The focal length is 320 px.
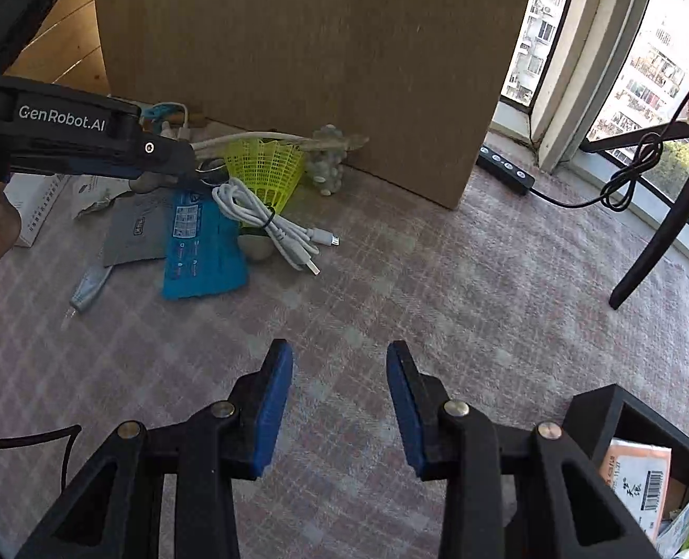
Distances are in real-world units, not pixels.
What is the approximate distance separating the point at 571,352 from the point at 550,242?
0.10 m

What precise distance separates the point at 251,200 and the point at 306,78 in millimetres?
118

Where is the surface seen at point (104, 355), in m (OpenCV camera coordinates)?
(-0.184, 0.061, 0.193)

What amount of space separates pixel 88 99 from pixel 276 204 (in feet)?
0.50

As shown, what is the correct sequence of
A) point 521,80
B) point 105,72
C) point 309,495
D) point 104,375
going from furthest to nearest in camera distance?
point 105,72
point 521,80
point 104,375
point 309,495

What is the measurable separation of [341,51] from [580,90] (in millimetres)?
199

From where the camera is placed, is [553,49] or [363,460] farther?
[553,49]

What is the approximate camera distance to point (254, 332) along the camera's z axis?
20.4 centimetres

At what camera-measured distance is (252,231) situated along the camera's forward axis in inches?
8.20

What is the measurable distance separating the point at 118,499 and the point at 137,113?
0.12m

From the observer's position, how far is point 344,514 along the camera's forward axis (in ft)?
0.51

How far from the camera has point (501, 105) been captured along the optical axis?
0.28 metres

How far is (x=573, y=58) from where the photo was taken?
0.563 ft

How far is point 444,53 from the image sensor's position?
0.516 feet

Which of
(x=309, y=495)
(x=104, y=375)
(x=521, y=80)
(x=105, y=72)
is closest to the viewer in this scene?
(x=309, y=495)

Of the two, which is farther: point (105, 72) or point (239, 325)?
point (105, 72)

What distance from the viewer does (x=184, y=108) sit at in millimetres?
292

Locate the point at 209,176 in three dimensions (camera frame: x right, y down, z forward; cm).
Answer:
(-11.0, -8.4, 23.7)

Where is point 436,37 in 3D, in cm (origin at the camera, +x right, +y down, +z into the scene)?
(5.8, -14.8, 15.1)

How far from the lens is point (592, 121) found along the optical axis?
0.21 m

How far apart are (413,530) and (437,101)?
0.894ft

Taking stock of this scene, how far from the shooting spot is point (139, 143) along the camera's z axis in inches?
4.38

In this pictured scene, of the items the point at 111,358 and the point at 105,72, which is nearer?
the point at 111,358
